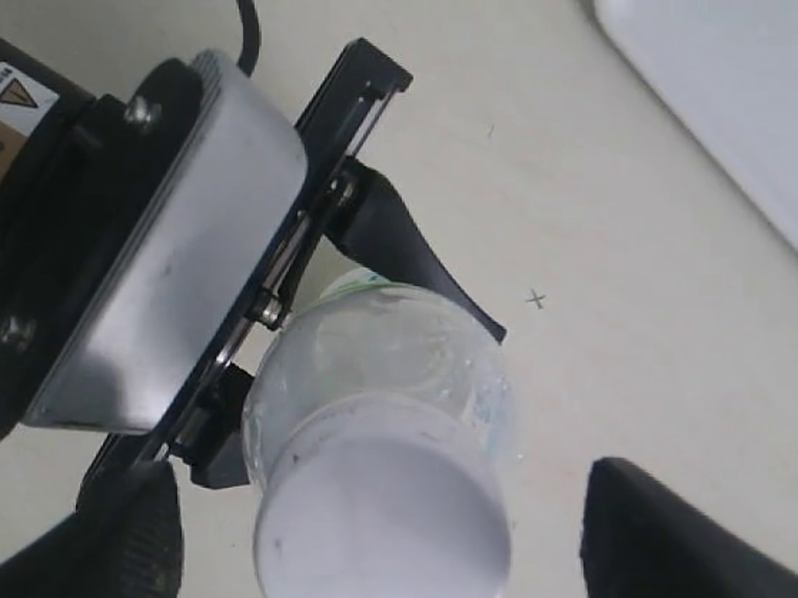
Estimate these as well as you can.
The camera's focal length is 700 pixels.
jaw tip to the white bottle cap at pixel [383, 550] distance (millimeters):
12
